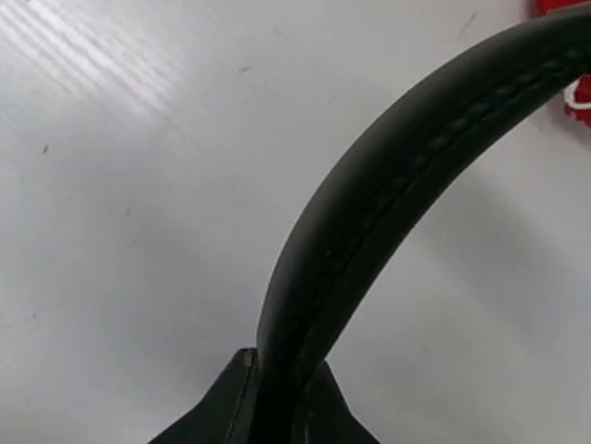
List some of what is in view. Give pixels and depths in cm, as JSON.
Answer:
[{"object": "headband", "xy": [449, 130], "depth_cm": 9.7}, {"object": "white table", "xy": [18, 130], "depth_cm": 34.4}, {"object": "black headphones", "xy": [397, 163], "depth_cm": 9.8}]

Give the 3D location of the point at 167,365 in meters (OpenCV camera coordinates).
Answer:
(-0.073, 0.081, 0.382)

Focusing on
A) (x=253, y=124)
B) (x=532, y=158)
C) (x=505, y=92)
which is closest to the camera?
(x=505, y=92)

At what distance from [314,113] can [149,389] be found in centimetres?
18.0

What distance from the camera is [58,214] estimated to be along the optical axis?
0.355 meters

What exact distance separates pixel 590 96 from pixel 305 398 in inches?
12.29

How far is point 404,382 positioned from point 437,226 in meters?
0.101

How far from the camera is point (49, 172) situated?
0.351 metres

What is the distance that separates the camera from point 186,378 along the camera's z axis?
1.267ft

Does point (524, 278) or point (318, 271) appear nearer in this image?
point (318, 271)

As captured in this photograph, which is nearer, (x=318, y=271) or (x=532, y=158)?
(x=318, y=271)

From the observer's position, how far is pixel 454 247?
0.420 metres

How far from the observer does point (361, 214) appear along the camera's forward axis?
10.0 cm

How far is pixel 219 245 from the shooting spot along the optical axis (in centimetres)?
38.0

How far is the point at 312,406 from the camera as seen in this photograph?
0.342 feet

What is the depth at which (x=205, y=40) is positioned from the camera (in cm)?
36.2

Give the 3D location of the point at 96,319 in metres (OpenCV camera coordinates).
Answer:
(-0.108, 0.053, 0.368)

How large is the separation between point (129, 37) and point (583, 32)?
0.287 meters
